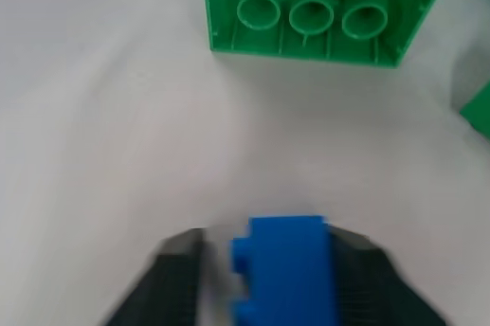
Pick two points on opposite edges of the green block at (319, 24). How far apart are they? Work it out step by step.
Real size ≈ 6.2 cm
Opposite edges: (208, 24), (420, 24)
Apparent size = 420 - 208 = 212 px
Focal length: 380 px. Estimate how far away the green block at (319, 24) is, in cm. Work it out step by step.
Distance = focal length * real size / apparent size = 380 * 6.2 / 212 = 11.1 cm
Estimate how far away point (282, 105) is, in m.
0.122
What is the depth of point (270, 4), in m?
0.109
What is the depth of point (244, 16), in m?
0.109
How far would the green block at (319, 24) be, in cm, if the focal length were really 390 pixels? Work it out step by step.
Distance = focal length * real size / apparent size = 390 * 6.2 / 212 = 11.4 cm
